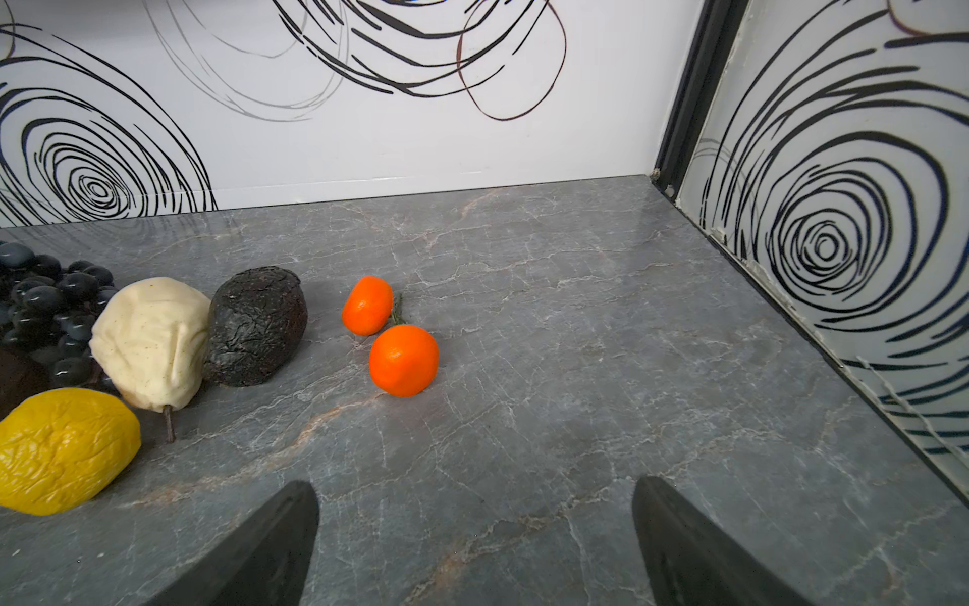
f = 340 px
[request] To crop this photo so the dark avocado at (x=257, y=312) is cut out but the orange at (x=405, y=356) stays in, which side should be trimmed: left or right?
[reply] Left
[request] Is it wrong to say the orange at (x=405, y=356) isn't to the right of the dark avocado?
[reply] Yes
